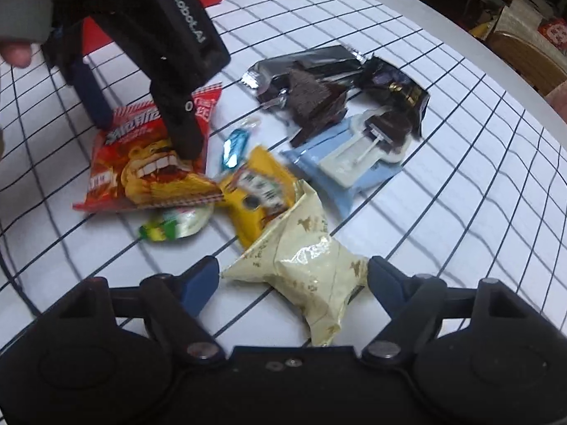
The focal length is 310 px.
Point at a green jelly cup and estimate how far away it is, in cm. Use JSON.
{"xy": [173, 226], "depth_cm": 17.1}
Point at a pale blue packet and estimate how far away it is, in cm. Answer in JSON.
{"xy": [343, 173], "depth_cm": 19.9}
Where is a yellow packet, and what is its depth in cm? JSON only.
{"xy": [256, 193], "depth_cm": 18.1}
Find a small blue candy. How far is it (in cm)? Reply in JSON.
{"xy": [235, 148], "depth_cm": 20.9}
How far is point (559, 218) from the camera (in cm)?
25.0
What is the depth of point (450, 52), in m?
0.366
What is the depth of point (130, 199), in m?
0.162
